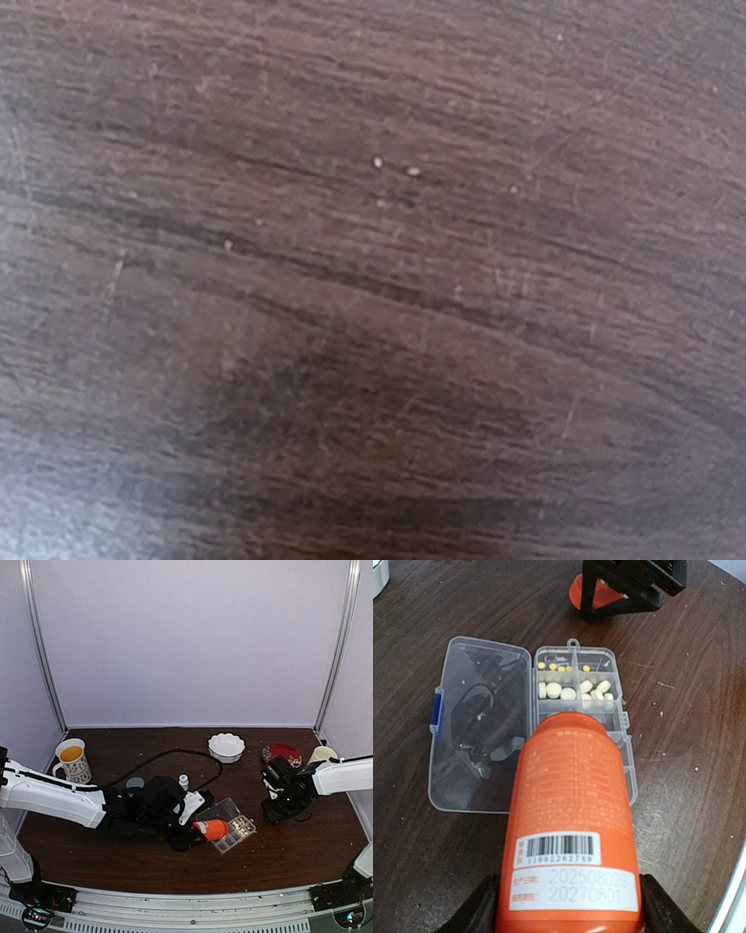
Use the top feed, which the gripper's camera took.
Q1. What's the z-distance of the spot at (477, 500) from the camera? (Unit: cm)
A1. 9.9 centimeters

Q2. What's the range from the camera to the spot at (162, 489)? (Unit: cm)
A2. 9.5 centimeters

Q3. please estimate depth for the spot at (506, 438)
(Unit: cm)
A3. 10.0 centimeters

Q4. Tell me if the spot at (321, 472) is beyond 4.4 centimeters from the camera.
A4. yes

